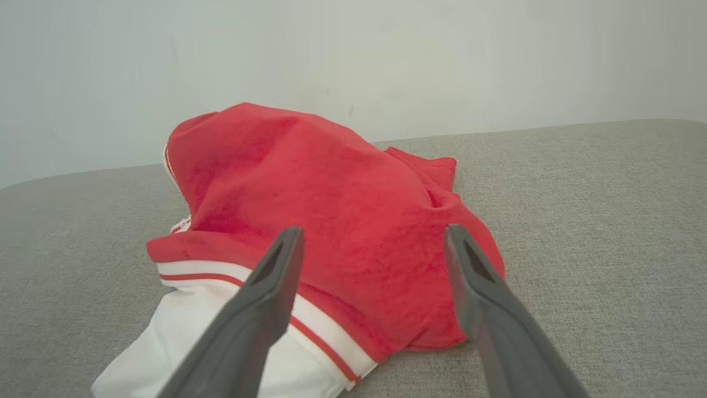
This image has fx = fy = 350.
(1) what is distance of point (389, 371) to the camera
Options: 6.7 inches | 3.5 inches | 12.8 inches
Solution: 6.7 inches
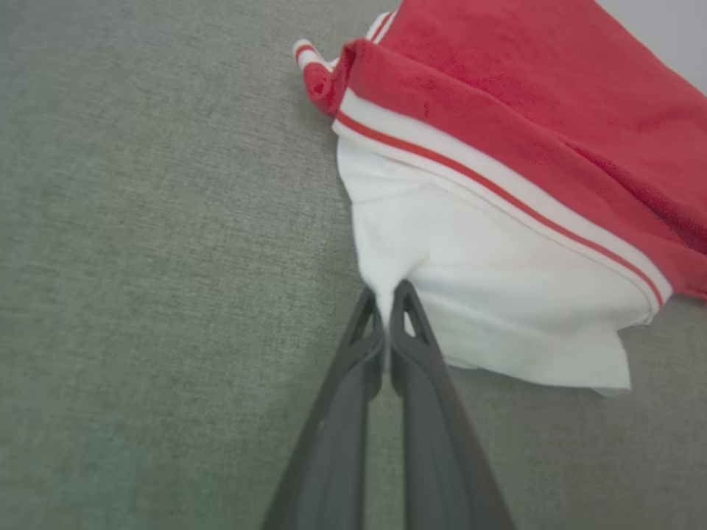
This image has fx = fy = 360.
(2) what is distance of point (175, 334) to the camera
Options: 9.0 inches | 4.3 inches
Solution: 4.3 inches
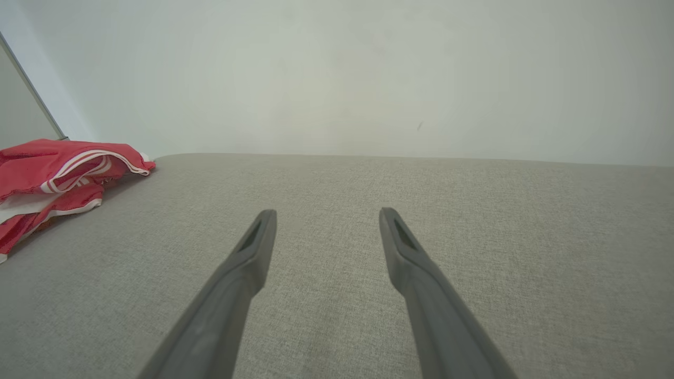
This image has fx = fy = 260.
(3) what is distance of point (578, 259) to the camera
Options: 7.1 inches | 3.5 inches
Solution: 7.1 inches
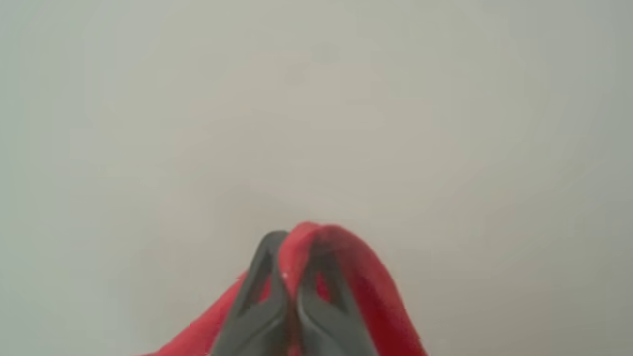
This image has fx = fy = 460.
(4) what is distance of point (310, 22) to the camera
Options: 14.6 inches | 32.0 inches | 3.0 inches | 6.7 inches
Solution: 14.6 inches
